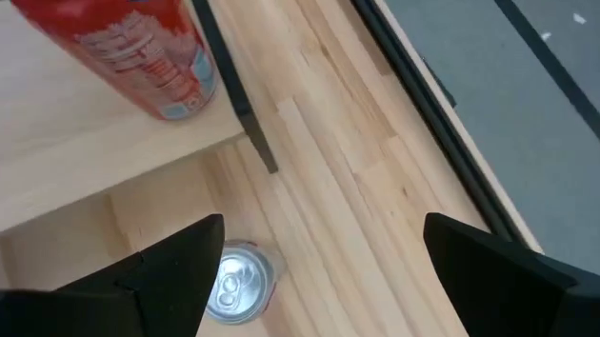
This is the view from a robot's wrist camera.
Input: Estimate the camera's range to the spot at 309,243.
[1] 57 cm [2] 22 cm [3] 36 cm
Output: 3
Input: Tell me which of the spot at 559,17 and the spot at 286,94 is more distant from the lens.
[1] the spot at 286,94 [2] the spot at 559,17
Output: 2
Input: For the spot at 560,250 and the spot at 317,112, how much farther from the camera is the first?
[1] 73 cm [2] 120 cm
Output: 1
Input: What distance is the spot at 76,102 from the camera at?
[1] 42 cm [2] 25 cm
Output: 2
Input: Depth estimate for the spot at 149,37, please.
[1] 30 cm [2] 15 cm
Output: 2
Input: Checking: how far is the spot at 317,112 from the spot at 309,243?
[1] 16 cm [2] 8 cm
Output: 1
